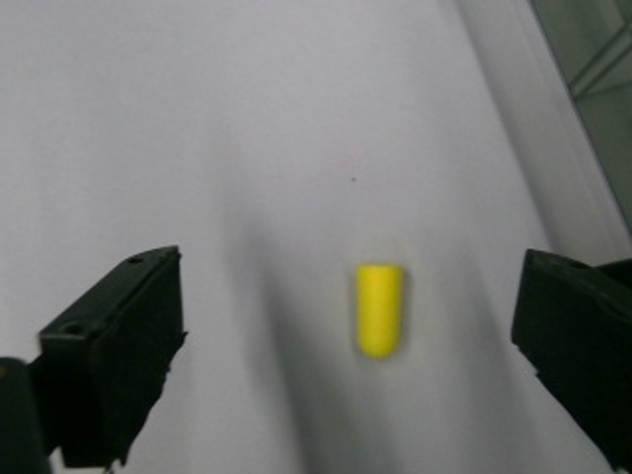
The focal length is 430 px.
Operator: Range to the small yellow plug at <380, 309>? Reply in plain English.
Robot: Looking through the camera, the small yellow plug at <380, 309> is about 11.0 centimeters away.
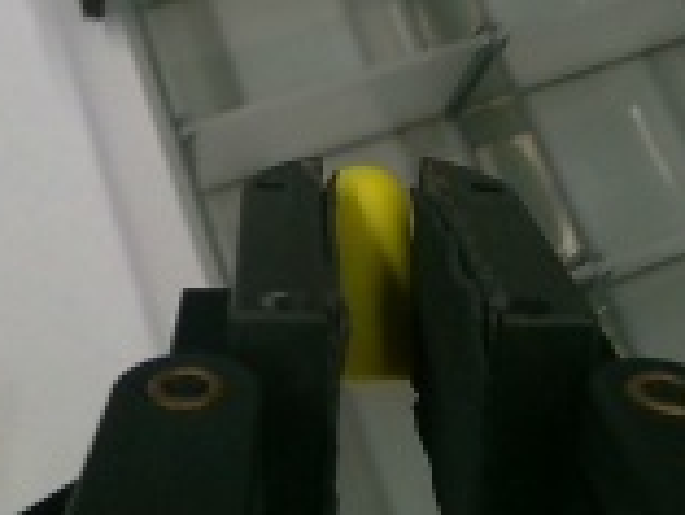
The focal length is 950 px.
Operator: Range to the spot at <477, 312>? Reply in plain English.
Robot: Looking through the camera, the spot at <477, 312> is about 7.4 centimeters away.
